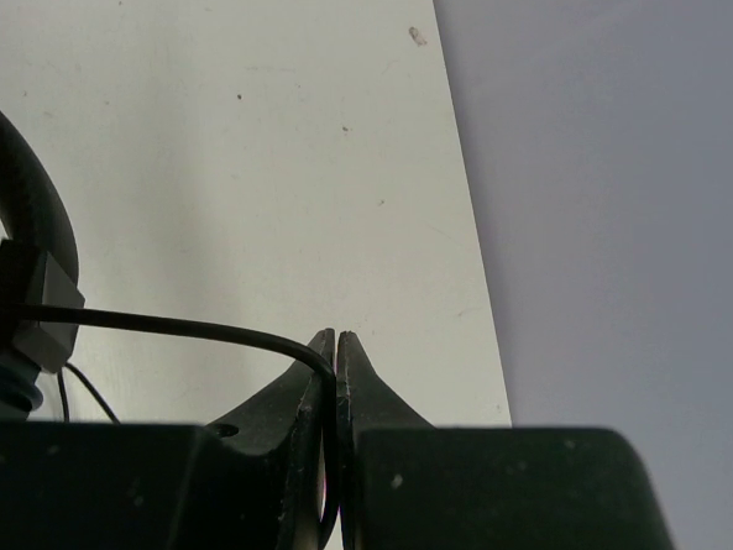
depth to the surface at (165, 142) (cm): 41.2
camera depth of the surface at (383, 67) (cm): 61.4
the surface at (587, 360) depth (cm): 57.5
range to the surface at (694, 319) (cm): 49.2
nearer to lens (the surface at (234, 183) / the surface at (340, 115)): surface at (234, 183)
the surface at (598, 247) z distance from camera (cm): 56.0
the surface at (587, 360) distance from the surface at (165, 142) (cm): 51.2
